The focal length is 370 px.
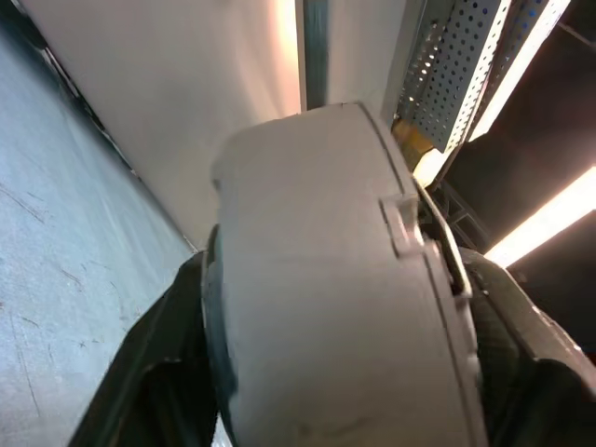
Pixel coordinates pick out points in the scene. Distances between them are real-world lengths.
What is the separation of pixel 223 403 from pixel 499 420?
0.158ft

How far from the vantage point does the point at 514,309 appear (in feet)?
0.212

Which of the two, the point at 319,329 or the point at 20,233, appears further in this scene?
the point at 20,233

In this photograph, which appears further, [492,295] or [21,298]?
[21,298]

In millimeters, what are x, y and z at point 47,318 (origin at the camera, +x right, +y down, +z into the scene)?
(-124, 46, 180)

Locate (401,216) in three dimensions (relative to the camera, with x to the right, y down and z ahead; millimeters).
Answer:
(18, -2, 65)

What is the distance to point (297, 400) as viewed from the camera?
2.31 inches

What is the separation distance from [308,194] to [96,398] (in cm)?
4.9

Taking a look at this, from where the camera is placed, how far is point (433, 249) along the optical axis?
0.207 ft

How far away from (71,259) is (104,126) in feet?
1.623

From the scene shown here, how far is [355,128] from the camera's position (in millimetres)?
75

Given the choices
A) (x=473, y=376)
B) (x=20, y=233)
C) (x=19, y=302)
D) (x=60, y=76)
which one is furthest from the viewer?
(x=60, y=76)

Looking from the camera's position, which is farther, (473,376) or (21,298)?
(21,298)

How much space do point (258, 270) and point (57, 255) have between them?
0.220m

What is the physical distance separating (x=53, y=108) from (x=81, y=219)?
21.6cm

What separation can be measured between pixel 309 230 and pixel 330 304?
1.3 cm

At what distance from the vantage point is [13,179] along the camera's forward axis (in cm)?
23.1

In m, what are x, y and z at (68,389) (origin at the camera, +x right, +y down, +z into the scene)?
(-0.104, 0.074, 0.165)

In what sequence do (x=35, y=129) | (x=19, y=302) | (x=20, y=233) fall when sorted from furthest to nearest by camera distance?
(x=35, y=129) → (x=20, y=233) → (x=19, y=302)

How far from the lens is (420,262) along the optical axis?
6.2 cm

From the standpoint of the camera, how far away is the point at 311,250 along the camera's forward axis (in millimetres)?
63

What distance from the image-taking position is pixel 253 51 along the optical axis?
2.316 feet

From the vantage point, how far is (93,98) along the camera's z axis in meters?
0.604
